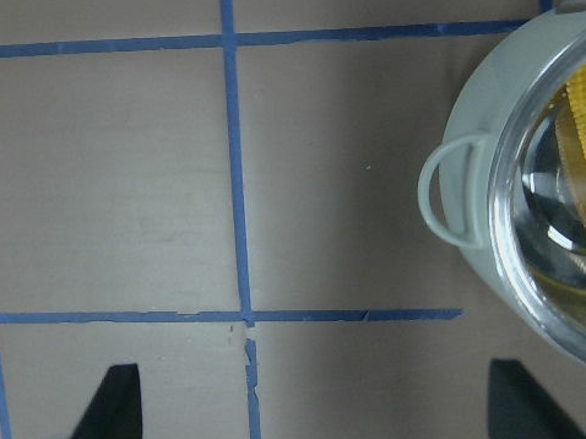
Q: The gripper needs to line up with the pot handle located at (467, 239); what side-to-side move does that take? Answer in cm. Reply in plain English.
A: Measured left/right from the fingertips, the pot handle located at (467, 239) sits 11.5cm to the right.
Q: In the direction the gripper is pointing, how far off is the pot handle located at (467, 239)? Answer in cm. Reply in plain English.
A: Depth-wise, along the approach, the pot handle located at (467, 239) lies in front of the fingers by 19.8cm.
